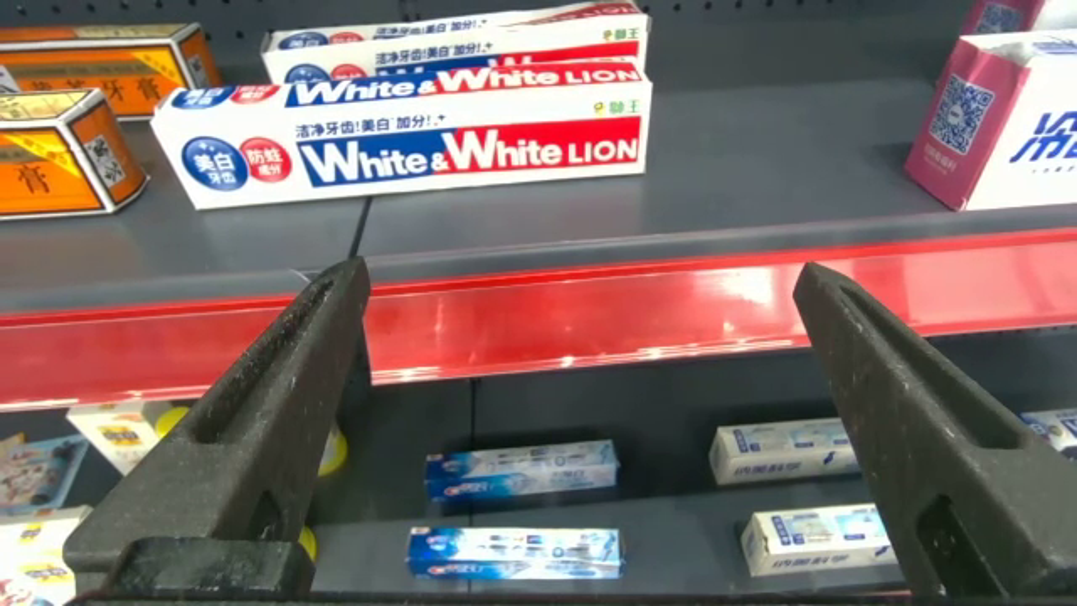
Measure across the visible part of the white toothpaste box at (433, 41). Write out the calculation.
Real span ≈ 21.3 cm
Opposite edges: (262, 50), (647, 31)
Span in the image = √((647 − 262)² + (50 − 31)²) = 385 px
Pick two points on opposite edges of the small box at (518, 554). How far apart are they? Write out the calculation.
Real span ≈ 20.5 cm
Opposite edges: (408, 553), (621, 555)
Span in the image = √((621 − 408)² + (555 − 553)²) = 213 px
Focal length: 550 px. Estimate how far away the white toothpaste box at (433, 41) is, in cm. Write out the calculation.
Depth = focal length × real span / span in the image = 550 × 21.3 / 385 = 30.4 cm
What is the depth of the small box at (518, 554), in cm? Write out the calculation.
Depth = focal length × real span / span in the image = 550 × 20.5 / 213 = 52.9 cm
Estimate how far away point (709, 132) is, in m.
0.29
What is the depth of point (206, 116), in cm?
22.7
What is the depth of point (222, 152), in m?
0.24
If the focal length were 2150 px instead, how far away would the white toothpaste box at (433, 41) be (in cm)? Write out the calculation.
Depth = focal length × real span / span in the image = 2150 × 21.3 / 385 = 118.9 cm
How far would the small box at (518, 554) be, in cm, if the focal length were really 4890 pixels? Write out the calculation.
Depth = focal length × real span / span in the image = 4890 × 20.5 / 213 = 470.6 cm
